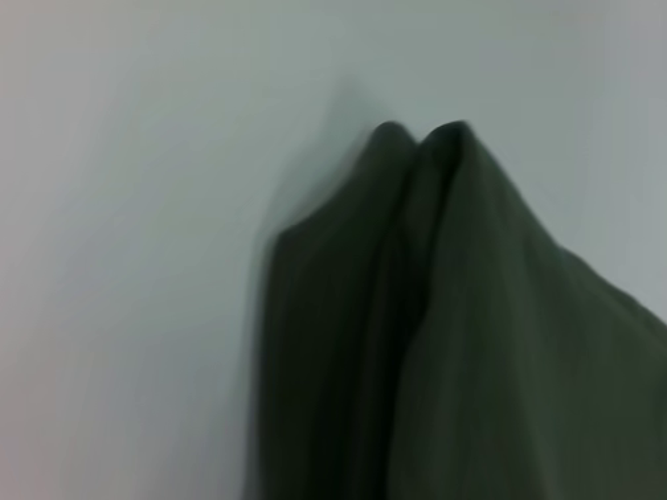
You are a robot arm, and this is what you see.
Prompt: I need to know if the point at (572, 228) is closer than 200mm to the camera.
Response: no

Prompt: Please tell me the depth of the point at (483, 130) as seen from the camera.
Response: 375mm

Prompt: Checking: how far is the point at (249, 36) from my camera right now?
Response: 270mm

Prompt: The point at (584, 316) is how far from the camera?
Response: 372mm

